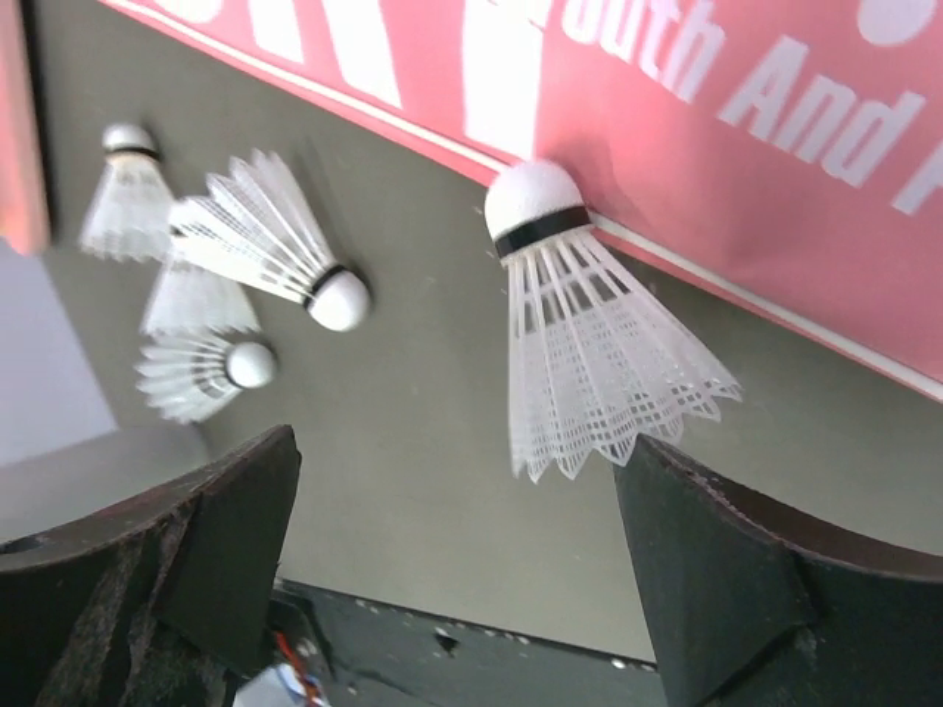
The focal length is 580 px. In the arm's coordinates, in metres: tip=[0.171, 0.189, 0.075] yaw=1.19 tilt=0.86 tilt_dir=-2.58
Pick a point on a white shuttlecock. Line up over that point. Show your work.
White shuttlecock: pixel (607, 368)
Spot straight below the gripper: (593, 361)
Offset right in the image ≈ 0.028 m
Offset up in the image ≈ 0.021 m
Image right, in the arm's axes = (cos(yaw), sin(yaw)) = (cos(1.19), sin(1.19)) = (0.372, 0.928)
Image up, in the arm's axes = (-sin(yaw), cos(yaw)) = (-0.928, 0.372)
Move = offset right × image right + offset up × image up = 0.028 × (0.372, 0.928) + 0.021 × (-0.928, 0.372) = (-0.009, 0.034) m
Target = tip + move = (0.171, 0.189) + (-0.009, 0.034) = (0.162, 0.223) m
Distance to move = √((-0.009)² + 0.034²) = 0.035 m
Lined up already (within 0.02 m)? 0.035 ≥ 0.02, so no
